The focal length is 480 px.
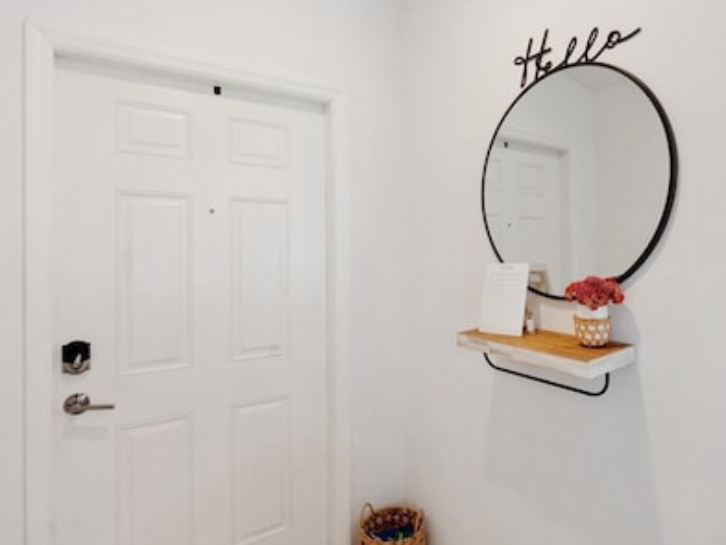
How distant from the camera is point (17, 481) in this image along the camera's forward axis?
166 cm

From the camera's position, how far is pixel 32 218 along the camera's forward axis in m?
1.64

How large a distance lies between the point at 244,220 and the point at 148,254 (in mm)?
334

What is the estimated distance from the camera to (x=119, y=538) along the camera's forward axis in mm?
1811

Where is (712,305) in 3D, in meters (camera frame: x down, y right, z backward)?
(0.08, 0.78, -0.96)

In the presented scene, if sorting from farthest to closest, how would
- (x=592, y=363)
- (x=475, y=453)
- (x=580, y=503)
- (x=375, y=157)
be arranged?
(x=375, y=157) → (x=475, y=453) → (x=580, y=503) → (x=592, y=363)

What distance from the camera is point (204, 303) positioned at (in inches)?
74.2

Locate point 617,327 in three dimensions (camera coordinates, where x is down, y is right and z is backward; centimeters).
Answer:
(14, 67, -116)

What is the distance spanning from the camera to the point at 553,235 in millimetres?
1336

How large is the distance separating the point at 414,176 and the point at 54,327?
4.40 feet

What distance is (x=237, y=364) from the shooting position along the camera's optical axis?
1937 mm

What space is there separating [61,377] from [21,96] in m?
0.88

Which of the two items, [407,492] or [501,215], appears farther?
[407,492]

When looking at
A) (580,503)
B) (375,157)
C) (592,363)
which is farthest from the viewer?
(375,157)

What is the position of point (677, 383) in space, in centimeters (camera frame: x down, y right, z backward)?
(26, 74, -104)

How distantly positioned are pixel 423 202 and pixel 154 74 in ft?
3.46

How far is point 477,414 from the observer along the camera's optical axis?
1.71 metres

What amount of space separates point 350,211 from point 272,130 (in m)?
0.43

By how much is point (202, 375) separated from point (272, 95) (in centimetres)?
109

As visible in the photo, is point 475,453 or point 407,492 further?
point 407,492

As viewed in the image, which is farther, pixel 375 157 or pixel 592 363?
pixel 375 157

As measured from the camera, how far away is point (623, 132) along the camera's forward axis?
1.12 m

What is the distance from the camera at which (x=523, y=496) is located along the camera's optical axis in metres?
1.52
